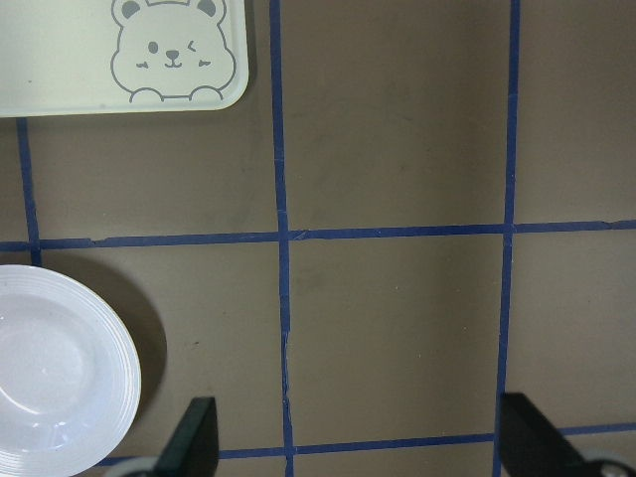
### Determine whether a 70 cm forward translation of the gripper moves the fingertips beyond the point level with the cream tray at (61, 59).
Yes

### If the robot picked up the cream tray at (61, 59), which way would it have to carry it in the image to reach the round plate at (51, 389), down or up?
Down

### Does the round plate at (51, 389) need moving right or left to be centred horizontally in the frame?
Right

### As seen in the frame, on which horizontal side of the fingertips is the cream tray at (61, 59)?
Left

